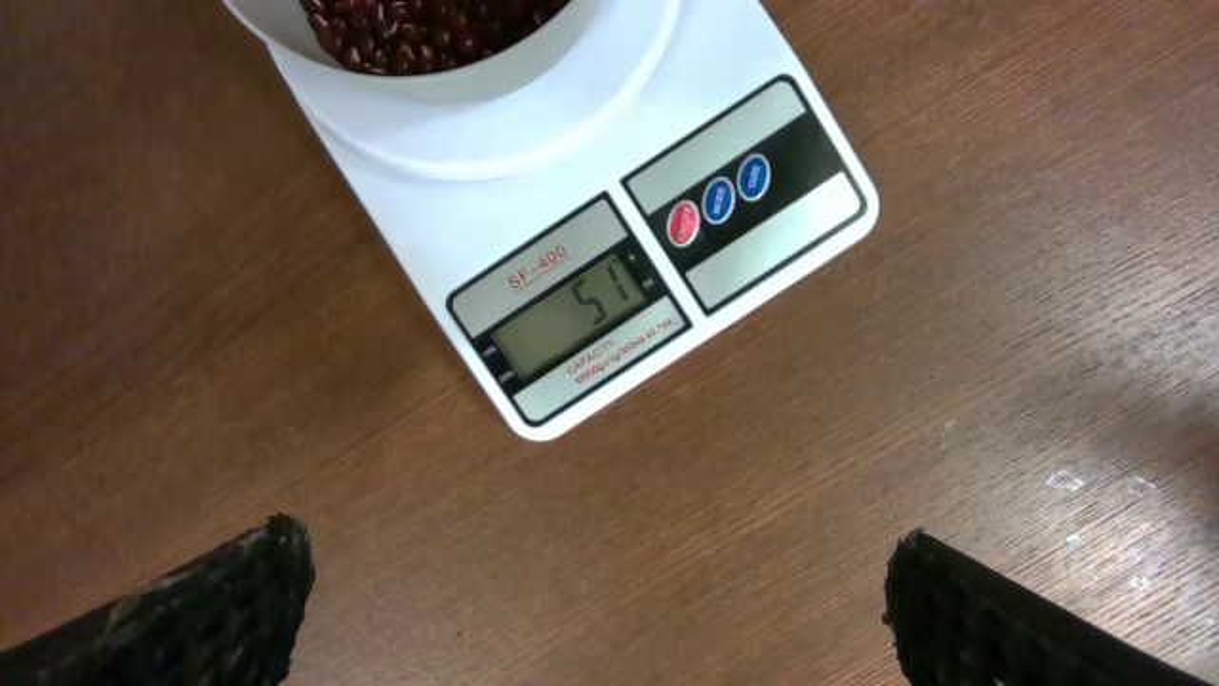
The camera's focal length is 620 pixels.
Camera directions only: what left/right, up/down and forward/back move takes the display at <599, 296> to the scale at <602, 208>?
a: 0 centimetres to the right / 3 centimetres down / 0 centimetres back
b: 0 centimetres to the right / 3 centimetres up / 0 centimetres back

b

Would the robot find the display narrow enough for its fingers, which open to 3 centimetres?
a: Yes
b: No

a

